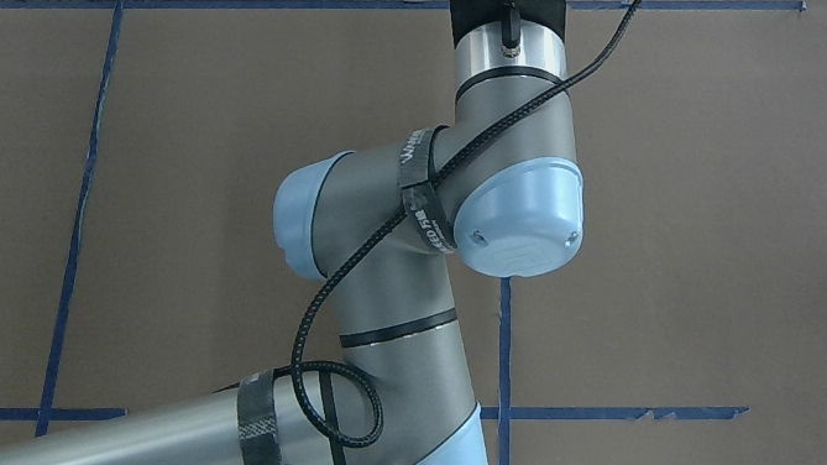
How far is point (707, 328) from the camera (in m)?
0.785
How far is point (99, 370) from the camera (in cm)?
76.5
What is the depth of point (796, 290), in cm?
79.6
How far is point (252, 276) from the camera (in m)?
0.797
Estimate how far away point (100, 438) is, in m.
0.491
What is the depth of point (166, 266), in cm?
79.7
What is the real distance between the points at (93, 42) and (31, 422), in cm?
36.2
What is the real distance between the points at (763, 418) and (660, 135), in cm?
27.3
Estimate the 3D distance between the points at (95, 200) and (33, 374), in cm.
16.0
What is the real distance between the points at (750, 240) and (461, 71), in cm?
38.7
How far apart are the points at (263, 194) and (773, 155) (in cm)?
49.4
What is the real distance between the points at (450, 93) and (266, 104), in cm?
18.3
